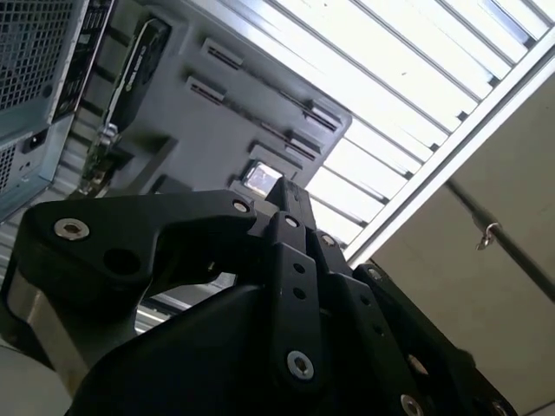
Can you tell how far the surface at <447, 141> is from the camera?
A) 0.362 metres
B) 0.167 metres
A)

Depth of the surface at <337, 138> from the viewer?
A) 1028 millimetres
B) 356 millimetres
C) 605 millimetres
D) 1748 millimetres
B)

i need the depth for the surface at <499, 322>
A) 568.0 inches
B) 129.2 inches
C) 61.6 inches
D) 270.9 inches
C)

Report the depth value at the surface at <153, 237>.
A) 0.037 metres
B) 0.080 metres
B)

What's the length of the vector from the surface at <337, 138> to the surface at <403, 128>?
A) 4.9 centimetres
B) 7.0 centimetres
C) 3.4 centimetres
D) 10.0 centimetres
B)

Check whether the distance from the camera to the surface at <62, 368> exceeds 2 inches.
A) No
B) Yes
B)

